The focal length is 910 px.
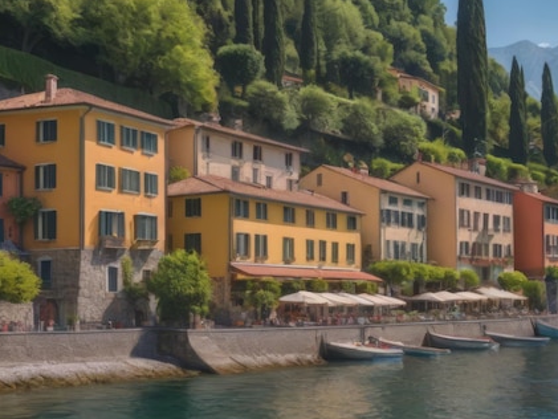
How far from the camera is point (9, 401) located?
33.9m

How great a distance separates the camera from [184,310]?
4696 centimetres

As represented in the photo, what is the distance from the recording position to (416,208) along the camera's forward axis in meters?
78.7

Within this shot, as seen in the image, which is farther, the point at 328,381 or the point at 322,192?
the point at 322,192

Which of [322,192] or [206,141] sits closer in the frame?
[206,141]

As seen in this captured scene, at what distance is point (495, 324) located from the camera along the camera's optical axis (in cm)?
6920

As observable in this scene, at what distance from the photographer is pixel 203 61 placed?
2931 inches

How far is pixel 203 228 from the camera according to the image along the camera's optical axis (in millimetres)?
56662

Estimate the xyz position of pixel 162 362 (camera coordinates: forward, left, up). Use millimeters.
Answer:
(43778, 5604, -7358)

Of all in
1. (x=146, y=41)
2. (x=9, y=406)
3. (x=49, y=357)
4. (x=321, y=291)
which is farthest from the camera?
(x=146, y=41)

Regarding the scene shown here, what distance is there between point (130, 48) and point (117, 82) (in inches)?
154

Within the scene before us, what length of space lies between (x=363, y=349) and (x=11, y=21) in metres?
35.4

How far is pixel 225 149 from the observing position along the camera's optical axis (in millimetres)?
65564

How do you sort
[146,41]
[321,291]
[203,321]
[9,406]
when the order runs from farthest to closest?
1. [146,41]
2. [321,291]
3. [203,321]
4. [9,406]

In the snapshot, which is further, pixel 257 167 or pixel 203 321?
pixel 257 167

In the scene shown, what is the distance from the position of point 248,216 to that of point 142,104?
58.4ft

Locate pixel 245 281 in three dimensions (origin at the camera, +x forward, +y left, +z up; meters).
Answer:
(56.04, 2.04, -4.45)

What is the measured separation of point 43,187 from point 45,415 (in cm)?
2114

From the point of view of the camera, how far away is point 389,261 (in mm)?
71144

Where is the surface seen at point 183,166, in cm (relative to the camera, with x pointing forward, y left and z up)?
(6266, 654, 295)

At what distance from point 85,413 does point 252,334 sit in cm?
1711

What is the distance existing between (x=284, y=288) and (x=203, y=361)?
1408 centimetres

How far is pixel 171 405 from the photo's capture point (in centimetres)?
3355
